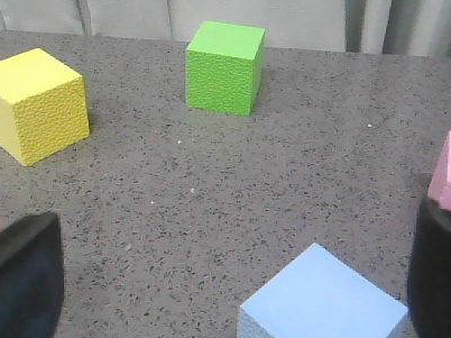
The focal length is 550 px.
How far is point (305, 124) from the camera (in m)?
0.499
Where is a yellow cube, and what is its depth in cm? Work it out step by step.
Pixel: (30, 104)
Edges: (17, 55), (51, 154)
Apparent span = √((51 - 17)² + (154 - 55)²) = 105 px
True span ≈ 8.5 cm
Distance = focal length · true span / apparent span = 550 · 8.5 / 105 = 44.5 cm
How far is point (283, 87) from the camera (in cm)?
54.9
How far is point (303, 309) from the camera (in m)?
0.270
